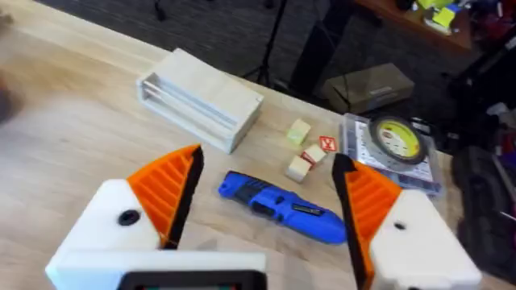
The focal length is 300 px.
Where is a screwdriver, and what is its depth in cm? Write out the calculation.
Position in the image: (282, 207)
Edges: (278, 223), (292, 192)
Size in the image = √((292 − 278)² + (223 − 192)²) = 34 px
True size ≈ 4.9 cm
Distance from the camera = focal length × true size / size in the image = 300 × 4.9 / 34 = 43.2 cm
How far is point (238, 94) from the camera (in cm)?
51.1
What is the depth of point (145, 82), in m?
0.48
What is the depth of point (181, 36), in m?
1.96
